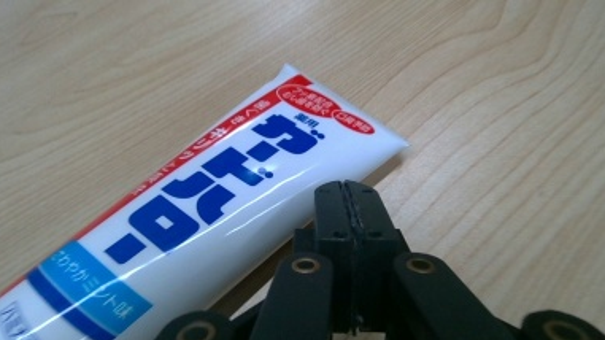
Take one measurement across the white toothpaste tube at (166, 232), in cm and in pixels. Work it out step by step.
Real span ≈ 4.0 cm
Edges: (133, 191), (217, 297)
Apparent span = √((217 - 133)² + (297 - 191)²) = 135 px
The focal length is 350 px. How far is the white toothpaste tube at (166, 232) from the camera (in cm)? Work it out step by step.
Depth = focal length · real span / apparent span = 350 · 4.0 / 135 = 10.4 cm
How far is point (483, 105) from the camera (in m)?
0.138
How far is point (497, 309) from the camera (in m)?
0.108
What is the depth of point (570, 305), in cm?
10.7
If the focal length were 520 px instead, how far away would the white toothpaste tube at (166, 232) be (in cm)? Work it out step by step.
Depth = focal length · real span / apparent span = 520 · 4.0 / 135 = 15.4 cm
